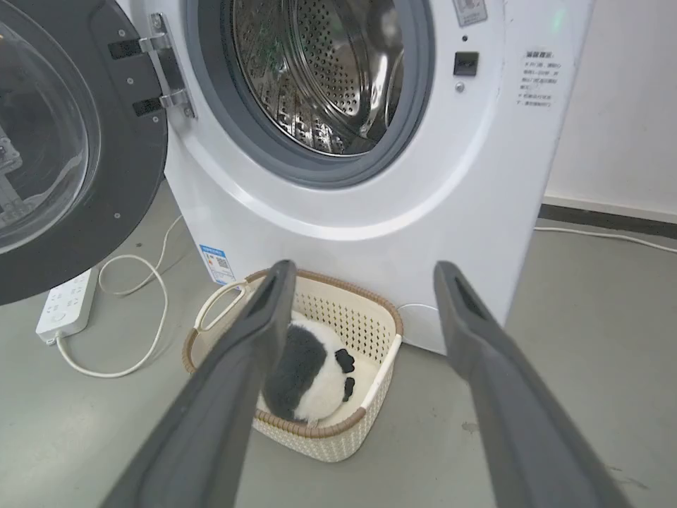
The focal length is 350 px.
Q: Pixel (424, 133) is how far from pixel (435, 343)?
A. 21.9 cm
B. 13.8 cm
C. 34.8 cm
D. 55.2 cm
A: C.
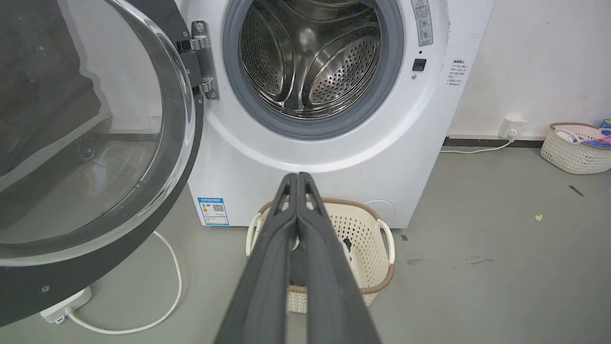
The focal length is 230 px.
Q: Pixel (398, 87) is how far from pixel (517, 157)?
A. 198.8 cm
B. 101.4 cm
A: B.
